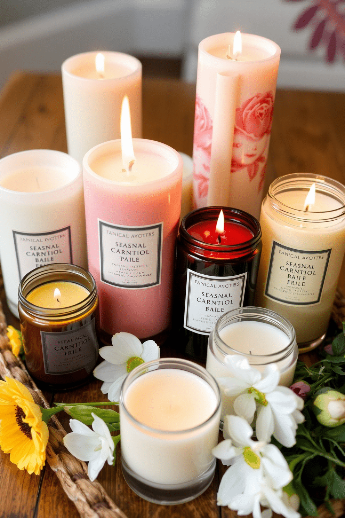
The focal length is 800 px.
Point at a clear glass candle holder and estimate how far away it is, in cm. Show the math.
Pixel: (169, 429)
Edges: (167, 504), (171, 358)
Size in the image = sqrt((171 - 167)^2 + (504 - 358)^2) = 146 px
Real size: about 9.9 cm
Distance = focal length * real size / size in the image = 800 * 9.9 / 146 = 54.2 cm
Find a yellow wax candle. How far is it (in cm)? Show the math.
Pixel: (57, 295)
Edges: (26, 298), (89, 291)
Size in the image = sqrt((89 - 26)^2 + (298 - 291)^2) = 63 px
Real size: about 5.0 cm
Distance = focal length * real size / size in the image = 800 * 5.0 / 63 = 63.5 cm
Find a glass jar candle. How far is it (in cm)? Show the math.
Pixel: (213, 273)
Edges: (187, 355), (232, 209)
Size in the image = sqrt((232 - 187)^2 + (355 - 209)^2) = 153 px
Real size: about 11.8 cm
Distance = focal length * real size / size in the image = 800 * 11.8 / 153 = 61.7 cm
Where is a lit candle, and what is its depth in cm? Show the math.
Pixel: (133, 231)
Edges: (128, 113), (136, 335)
Size in the image = sqrt((136 - 128)^2 + (335 - 113)^2) = 222 px
Real size: about 17.2 cm
Distance = focal length * real size / size in the image = 800 * 17.2 / 222 = 62.0 cm
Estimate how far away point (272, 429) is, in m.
0.53
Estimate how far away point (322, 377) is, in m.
0.60
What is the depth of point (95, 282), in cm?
62.4
